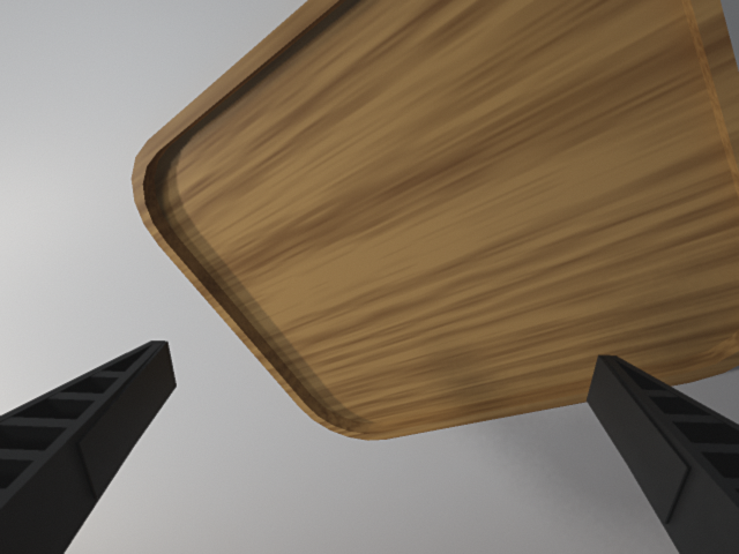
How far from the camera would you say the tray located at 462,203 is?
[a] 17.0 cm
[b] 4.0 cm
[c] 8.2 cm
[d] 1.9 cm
a
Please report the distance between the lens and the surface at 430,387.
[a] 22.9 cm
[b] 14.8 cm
a
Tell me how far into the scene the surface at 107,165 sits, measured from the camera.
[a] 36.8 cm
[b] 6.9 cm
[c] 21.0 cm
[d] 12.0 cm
c
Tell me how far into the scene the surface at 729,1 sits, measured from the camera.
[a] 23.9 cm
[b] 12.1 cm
b
